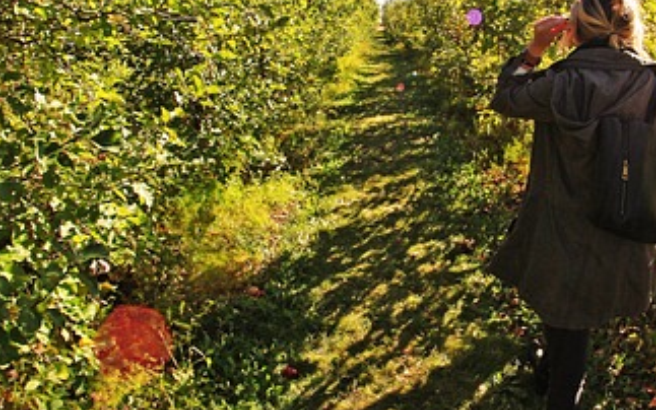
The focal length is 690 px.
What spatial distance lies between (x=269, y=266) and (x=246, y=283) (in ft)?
1.21

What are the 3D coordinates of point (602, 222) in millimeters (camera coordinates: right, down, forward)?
(1145, 68, 2855)

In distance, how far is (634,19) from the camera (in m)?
2.86

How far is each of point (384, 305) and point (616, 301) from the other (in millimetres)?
2515

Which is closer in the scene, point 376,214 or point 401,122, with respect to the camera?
point 376,214

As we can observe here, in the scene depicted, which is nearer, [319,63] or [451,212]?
[451,212]

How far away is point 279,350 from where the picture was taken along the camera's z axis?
481 cm

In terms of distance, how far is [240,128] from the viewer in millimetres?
6943

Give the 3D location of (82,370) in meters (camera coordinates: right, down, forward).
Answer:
(-1.26, 0.84, 3.73)

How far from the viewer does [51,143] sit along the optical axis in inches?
95.0

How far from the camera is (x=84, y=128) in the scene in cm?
286

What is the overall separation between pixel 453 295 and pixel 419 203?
7.08ft

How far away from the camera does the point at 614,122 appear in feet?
9.05

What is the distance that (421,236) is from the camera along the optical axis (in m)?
6.63

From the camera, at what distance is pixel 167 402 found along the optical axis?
4.18 metres

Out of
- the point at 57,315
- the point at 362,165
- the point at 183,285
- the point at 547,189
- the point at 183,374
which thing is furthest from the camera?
the point at 362,165

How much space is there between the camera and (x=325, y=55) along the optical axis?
47.8 ft

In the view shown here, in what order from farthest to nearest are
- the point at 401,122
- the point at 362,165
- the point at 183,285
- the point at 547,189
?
the point at 401,122
the point at 362,165
the point at 183,285
the point at 547,189

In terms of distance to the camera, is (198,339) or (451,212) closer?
(198,339)

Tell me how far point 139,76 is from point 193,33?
4.37 ft

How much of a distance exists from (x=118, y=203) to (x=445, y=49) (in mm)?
9529

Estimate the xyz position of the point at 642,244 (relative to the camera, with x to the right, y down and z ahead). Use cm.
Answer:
(140, 17, 305)

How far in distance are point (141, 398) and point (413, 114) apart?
348 inches
